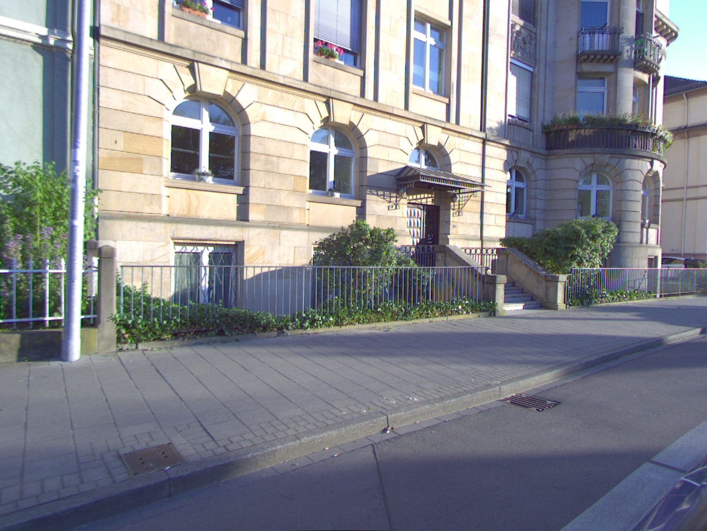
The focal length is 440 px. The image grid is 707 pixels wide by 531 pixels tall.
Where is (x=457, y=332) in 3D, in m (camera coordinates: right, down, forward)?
(1.86, 1.14, 7.87)

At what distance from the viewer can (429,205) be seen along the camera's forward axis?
14.6m

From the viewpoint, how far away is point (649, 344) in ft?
26.6

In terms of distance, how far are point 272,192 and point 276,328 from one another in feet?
15.6

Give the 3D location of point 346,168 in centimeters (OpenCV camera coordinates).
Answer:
(-23, -305, 1428)

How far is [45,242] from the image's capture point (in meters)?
6.04

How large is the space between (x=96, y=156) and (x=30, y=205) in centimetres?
175

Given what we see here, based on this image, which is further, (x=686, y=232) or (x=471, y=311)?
(x=686, y=232)

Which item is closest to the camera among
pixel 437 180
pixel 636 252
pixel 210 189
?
pixel 210 189

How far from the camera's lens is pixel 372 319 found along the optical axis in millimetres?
8080

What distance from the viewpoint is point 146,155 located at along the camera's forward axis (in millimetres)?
9113

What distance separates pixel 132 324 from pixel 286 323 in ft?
7.53

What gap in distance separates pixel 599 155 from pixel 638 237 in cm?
354

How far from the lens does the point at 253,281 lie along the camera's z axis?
10.6 m

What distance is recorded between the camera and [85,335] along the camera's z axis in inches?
212

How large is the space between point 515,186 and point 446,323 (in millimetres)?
13353

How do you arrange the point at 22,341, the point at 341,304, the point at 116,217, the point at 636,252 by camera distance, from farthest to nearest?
the point at 636,252, the point at 116,217, the point at 341,304, the point at 22,341

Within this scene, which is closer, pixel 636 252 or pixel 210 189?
pixel 210 189

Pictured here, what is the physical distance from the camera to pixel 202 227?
9.78 m

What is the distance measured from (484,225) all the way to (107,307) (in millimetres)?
13001

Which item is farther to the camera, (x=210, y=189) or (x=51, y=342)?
(x=210, y=189)

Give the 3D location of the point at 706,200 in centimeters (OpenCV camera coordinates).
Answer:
(2328, -411, 2943)

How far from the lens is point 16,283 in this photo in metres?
5.84
